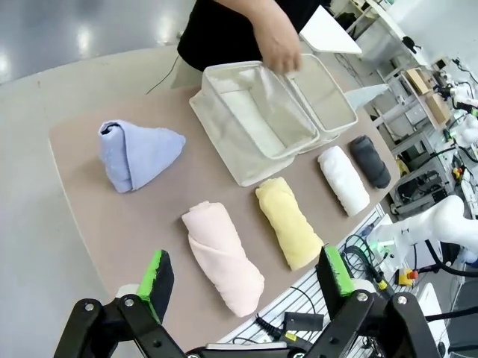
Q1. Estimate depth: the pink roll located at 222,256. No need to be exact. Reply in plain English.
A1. Depth: 53cm.

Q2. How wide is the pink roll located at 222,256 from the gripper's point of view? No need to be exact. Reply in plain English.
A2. That'd be about 9cm.

